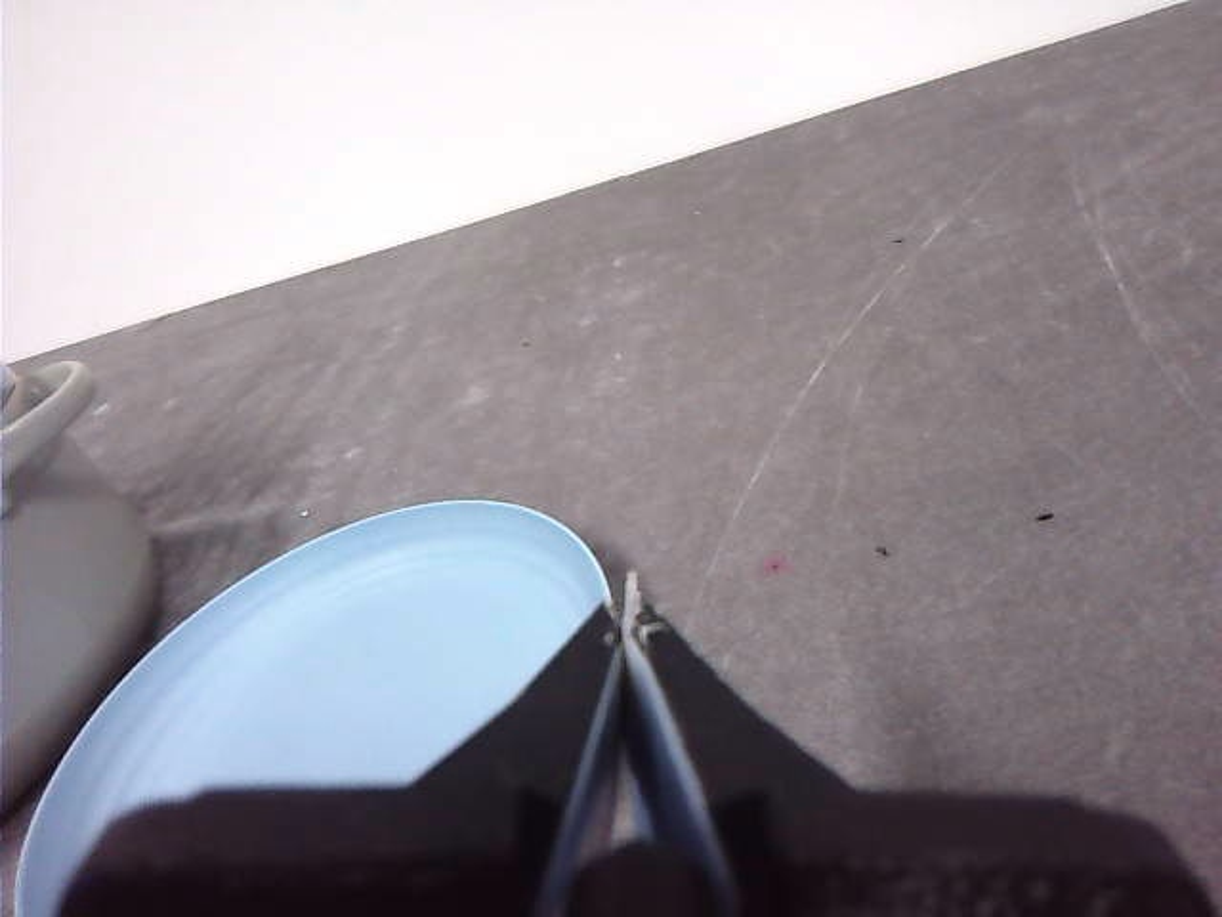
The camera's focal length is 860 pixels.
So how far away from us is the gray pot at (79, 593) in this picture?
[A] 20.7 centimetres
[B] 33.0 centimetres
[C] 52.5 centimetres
[B]
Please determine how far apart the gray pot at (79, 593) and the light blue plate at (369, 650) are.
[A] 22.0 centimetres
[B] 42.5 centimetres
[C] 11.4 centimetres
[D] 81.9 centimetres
[C]
